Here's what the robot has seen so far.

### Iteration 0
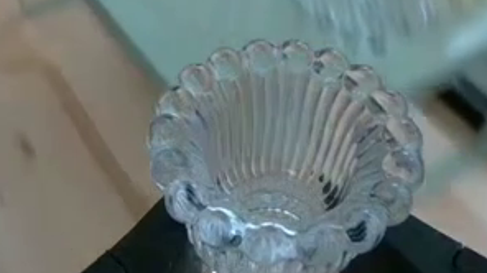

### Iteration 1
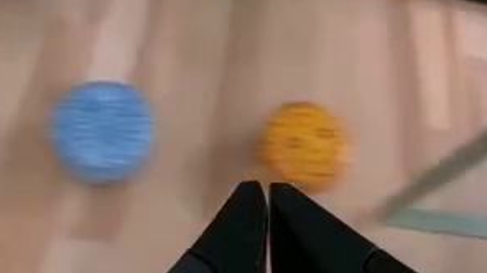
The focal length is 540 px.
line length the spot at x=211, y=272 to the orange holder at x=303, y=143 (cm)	28.7
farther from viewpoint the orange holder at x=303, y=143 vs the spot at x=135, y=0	spot at x=135, y=0
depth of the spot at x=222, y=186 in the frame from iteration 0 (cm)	10.7
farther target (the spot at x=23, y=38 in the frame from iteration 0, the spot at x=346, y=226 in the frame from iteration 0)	spot at x=23, y=38 in the frame from iteration 0
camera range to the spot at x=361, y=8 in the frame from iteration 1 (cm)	47.9
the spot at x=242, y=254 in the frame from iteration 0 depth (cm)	8.8
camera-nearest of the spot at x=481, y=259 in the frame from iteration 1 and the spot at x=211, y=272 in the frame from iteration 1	spot at x=211, y=272 in the frame from iteration 1
